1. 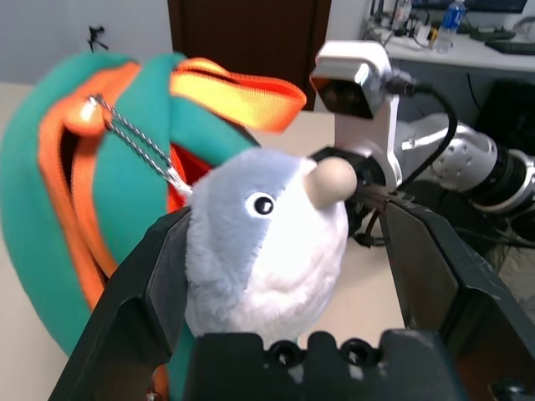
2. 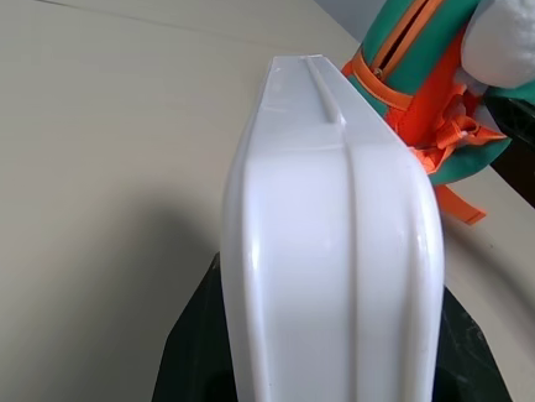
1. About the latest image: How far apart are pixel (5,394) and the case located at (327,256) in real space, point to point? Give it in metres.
It's about 0.167 metres.
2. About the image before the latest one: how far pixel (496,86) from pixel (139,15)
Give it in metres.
roughly 2.289 metres
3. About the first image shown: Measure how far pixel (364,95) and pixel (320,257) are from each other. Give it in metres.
My estimate is 0.134 metres.
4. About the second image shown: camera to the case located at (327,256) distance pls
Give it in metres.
It's 0.067 metres away.
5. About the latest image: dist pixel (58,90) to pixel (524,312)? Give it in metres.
It's about 0.471 metres.
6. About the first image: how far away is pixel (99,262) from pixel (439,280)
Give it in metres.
Around 0.124 metres.
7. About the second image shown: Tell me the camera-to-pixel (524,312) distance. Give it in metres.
It's roughly 0.488 metres from the lens.
